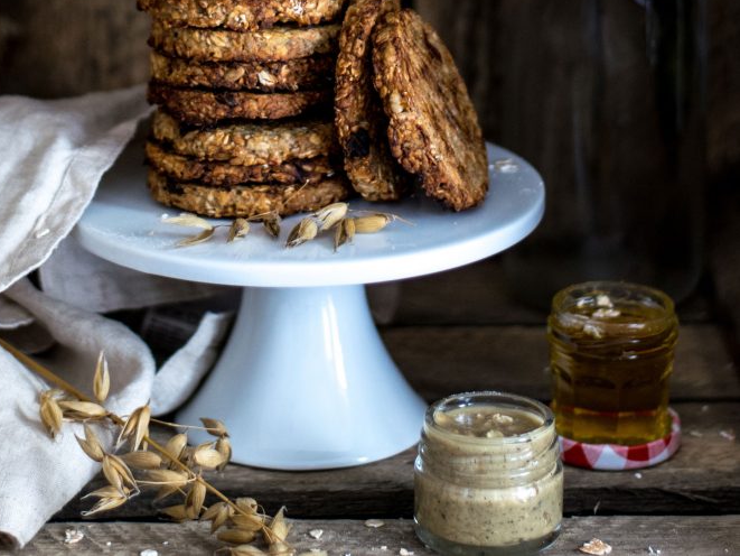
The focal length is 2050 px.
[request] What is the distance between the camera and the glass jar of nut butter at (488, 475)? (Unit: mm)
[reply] About 692 millimetres.
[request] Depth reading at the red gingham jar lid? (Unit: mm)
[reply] About 759 millimetres.
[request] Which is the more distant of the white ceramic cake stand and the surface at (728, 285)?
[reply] The surface at (728, 285).
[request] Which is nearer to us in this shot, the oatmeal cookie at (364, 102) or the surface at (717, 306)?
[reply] The oatmeal cookie at (364, 102).
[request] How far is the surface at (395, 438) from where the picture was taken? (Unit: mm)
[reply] About 777 millimetres.
